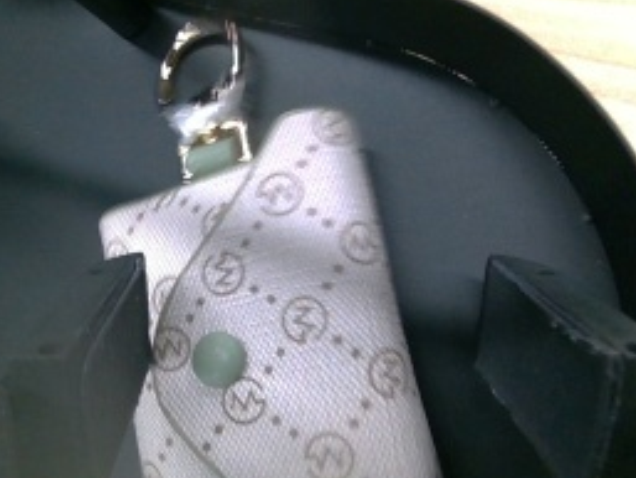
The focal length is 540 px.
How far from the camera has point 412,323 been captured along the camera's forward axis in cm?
11.9

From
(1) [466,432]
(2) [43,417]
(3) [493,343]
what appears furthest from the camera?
(1) [466,432]

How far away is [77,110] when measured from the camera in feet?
0.50

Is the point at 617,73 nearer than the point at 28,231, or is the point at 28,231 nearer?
the point at 617,73

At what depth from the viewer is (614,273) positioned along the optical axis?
110 mm

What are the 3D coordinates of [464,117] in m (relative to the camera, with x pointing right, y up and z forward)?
(0.032, 0.026, 0.122)

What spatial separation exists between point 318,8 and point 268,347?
0.08m

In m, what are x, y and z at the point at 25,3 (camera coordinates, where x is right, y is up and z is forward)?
(-0.092, 0.074, 0.163)

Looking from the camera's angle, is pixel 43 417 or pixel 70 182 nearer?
pixel 43 417

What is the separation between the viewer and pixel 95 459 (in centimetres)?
6.6

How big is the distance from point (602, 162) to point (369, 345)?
0.168 ft

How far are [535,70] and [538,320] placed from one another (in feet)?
0.15

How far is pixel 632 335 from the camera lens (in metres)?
0.07

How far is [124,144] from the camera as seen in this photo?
14.5 centimetres

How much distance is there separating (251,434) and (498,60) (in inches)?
3.31

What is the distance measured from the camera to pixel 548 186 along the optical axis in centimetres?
11.6

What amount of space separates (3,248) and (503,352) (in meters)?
0.14

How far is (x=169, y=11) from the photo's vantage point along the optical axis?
0.15 meters

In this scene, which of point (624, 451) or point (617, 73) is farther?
point (617, 73)

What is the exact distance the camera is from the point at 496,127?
120mm

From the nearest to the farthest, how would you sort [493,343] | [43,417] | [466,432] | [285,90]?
[43,417] < [493,343] < [466,432] < [285,90]

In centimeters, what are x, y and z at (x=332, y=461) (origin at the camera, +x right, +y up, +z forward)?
(0.2, -4.0, 9.5)

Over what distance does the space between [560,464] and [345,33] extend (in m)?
0.10
